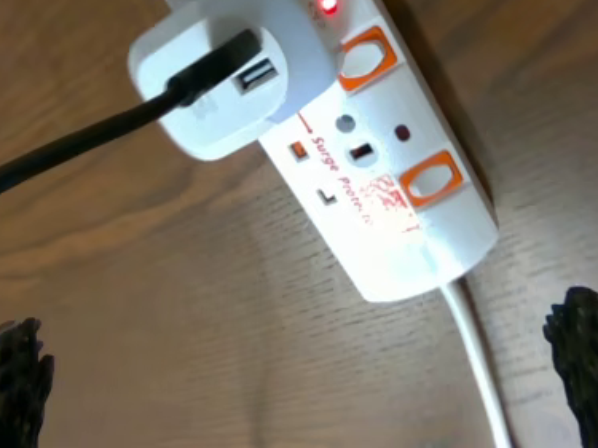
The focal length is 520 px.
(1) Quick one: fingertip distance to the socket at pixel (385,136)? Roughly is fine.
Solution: roughly 114 millimetres
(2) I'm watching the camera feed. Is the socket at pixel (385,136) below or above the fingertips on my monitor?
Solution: above
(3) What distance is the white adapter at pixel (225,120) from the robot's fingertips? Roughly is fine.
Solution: roughly 92 millimetres
